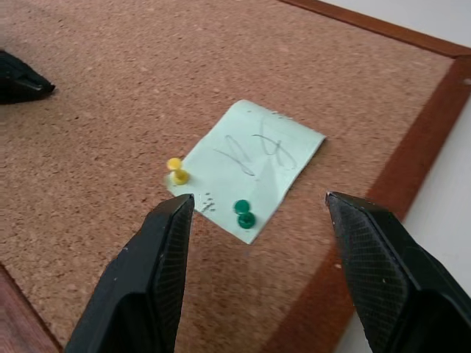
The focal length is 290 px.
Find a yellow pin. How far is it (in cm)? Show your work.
Position in the image: (177, 170)
Endpoints: (170, 158), (183, 184)
Span in the image = sqrt((183 - 170)**2 + (184 - 158)**2) = 29 px
Real span ~ 1.4 cm
Distance from the camera = focal length * real span / span in the image = 290 * 1.4 / 29 = 14.0 cm
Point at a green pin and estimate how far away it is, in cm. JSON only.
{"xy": [243, 212], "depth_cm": 12.2}
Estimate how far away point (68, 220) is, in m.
0.122
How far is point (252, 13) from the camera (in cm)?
23.3
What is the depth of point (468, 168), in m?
0.156
